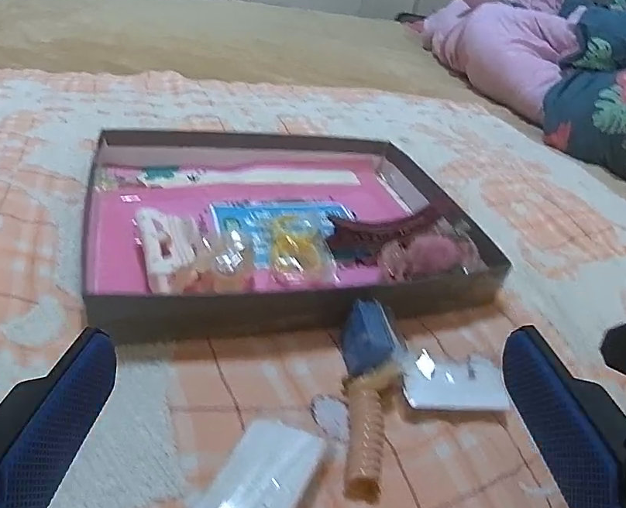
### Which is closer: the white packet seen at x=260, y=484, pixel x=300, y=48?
the white packet seen at x=260, y=484

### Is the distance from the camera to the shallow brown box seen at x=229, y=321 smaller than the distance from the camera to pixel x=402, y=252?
yep

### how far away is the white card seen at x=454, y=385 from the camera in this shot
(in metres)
0.271 m

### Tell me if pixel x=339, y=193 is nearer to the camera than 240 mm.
nope

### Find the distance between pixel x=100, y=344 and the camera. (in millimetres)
103 mm

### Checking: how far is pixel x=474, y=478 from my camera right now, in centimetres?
22.4 cm

